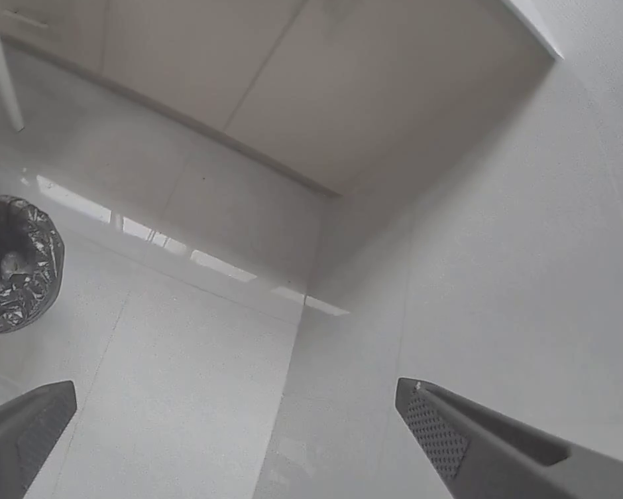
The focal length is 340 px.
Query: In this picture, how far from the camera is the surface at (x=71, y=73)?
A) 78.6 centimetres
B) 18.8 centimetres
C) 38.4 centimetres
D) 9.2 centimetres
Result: A
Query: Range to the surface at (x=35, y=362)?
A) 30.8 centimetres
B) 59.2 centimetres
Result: B
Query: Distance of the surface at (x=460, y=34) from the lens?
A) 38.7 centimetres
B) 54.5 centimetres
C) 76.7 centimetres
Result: B
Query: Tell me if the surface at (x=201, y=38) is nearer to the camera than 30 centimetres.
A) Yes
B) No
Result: B
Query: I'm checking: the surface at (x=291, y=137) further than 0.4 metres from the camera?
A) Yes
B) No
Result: A
